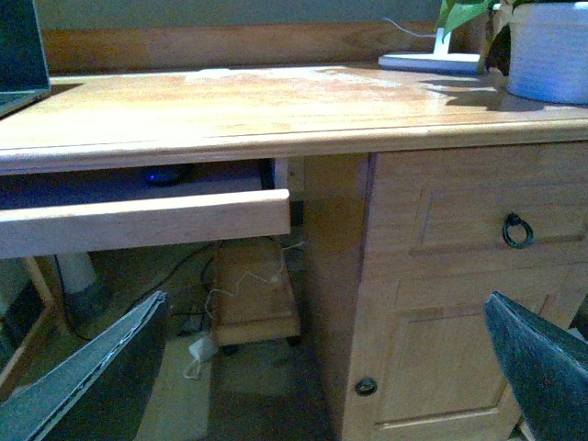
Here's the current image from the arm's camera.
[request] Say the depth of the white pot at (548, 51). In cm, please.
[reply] 47.5 centimetres
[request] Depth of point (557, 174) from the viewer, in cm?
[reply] 46.0 centimetres
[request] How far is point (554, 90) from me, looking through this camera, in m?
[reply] 0.491 metres
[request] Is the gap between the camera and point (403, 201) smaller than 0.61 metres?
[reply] yes
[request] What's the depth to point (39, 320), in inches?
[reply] 47.3 inches
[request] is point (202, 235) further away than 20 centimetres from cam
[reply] yes
